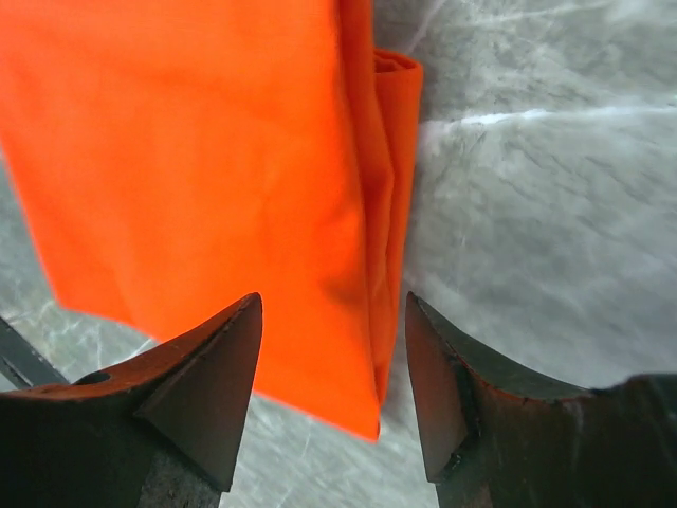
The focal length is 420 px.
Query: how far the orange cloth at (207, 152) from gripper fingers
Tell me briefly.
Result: 84 mm from the fingertips.
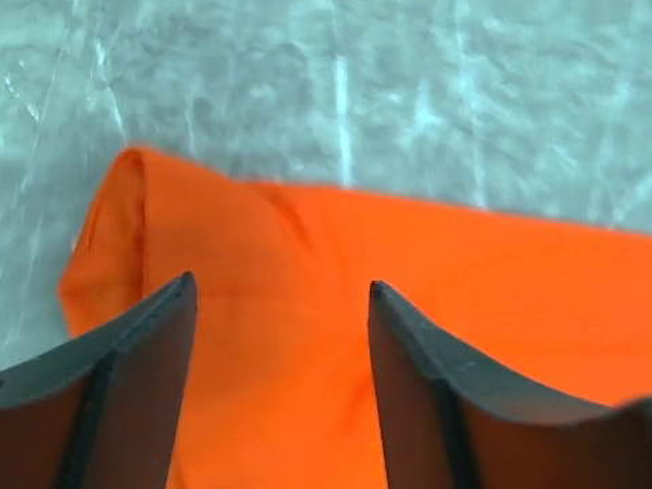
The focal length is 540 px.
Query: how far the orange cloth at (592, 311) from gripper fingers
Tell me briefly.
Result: 386 mm from the fingertips.
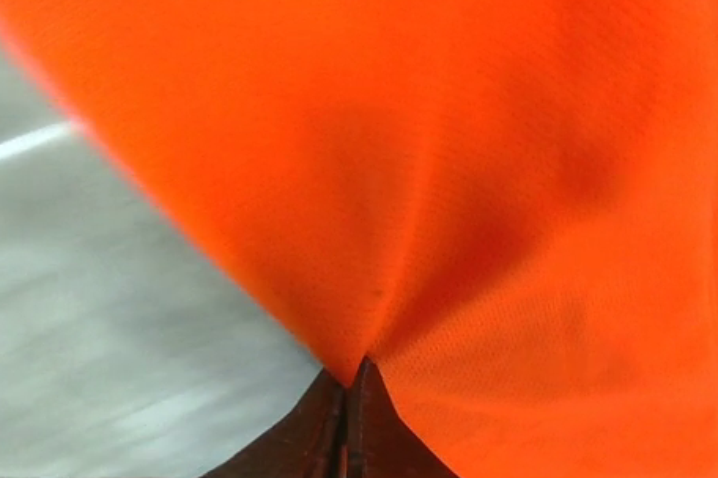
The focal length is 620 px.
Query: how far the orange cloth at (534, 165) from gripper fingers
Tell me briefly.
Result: 64 mm from the fingertips.
